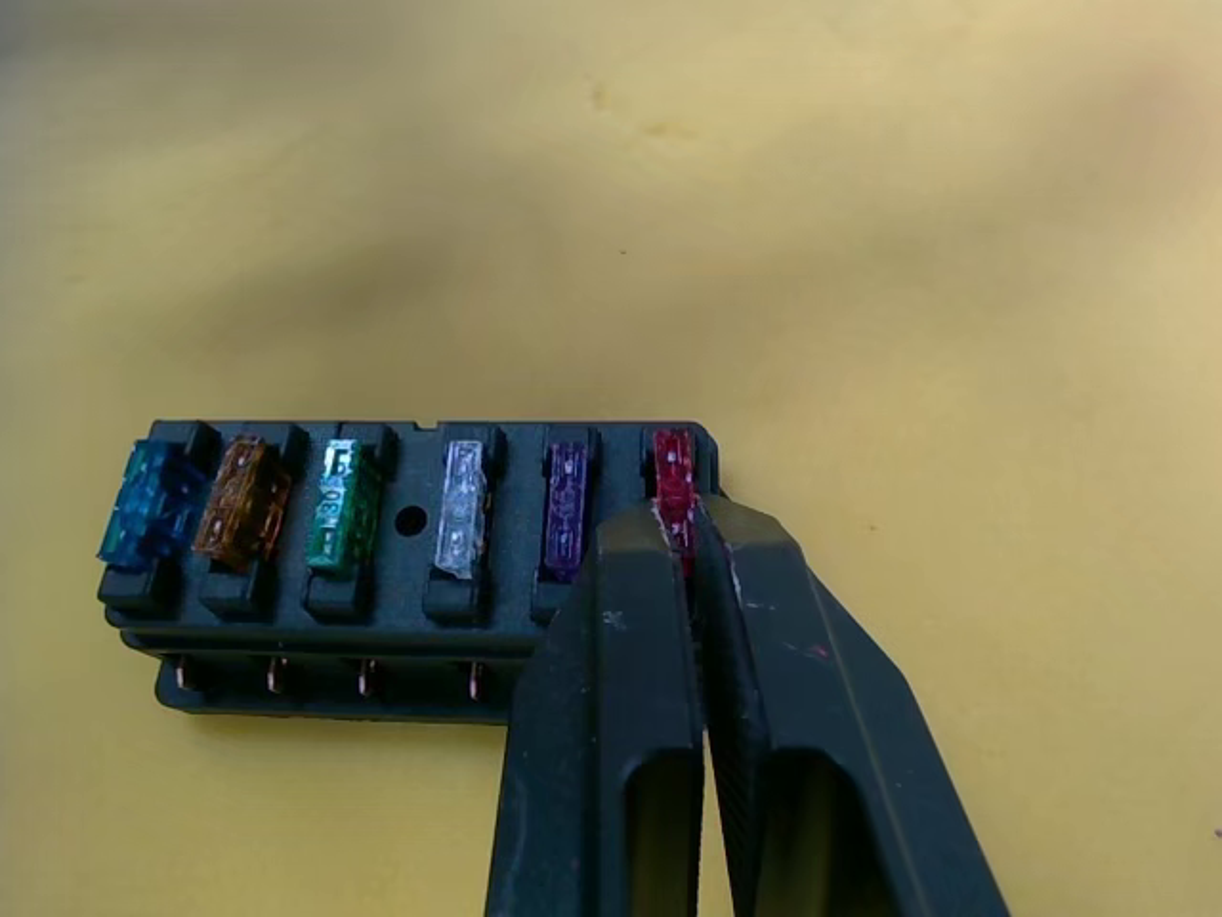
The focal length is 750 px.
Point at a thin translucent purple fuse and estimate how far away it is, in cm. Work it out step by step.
Position in the image: (569, 457)
Endpoints: (561, 581), (570, 444)
Size in the image = √((570 - 561)² + (581 - 444)²) = 137 px
True size ≈ 2.1 cm
Distance from the camera = focal length × true size / size in the image = 750 × 2.1 / 137 = 11.5 cm
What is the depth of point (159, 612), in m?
0.11
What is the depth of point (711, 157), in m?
0.17
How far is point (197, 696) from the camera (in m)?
0.12
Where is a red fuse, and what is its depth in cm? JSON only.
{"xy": [673, 444], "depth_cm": 11.1}
